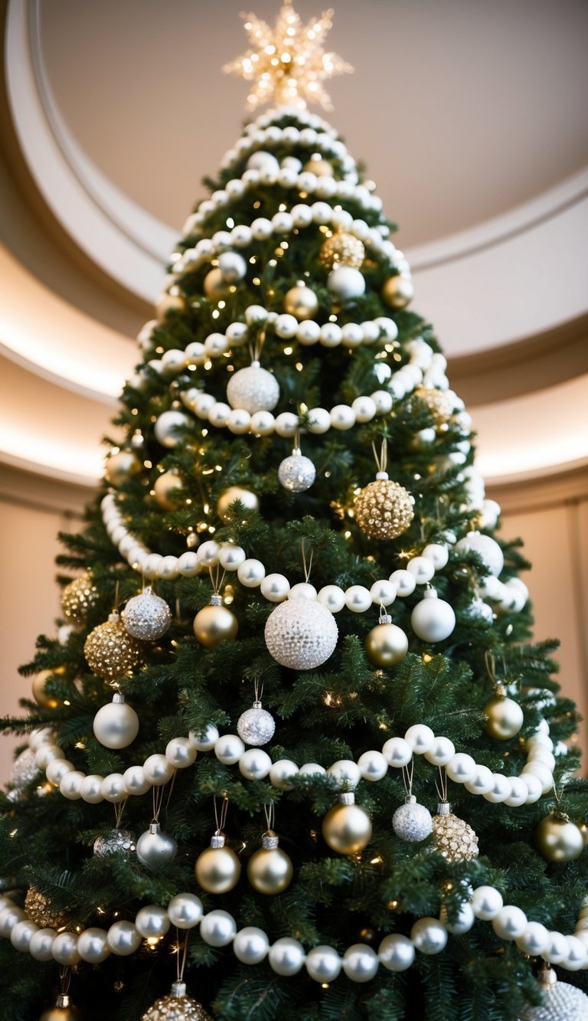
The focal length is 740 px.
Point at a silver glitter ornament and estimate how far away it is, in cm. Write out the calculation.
Location: (302, 634)
Endpoints: (266, 626), (336, 641)
Apparent span = sqrt((336 - 266)^2 + (641 - 626)^2) = 72 px
Physical span ≈ 9.3 cm
Distance = focal length * physical span / apparent span = 740 * 9.3 / 72 = 95.6 cm
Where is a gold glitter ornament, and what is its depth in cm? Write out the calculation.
Location: (112, 649)
Endpoints: (110, 613), (115, 679)
Apparent span = sqrt((115 - 110)^2 + (679 - 613)^2) = 66 px
Physical span ≈ 10.2 cm
Distance = focal length * physical span / apparent span = 740 * 10.2 / 66 = 114.4 cm
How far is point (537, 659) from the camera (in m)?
1.275
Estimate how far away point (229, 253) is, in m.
1.439
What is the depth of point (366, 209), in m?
1.555
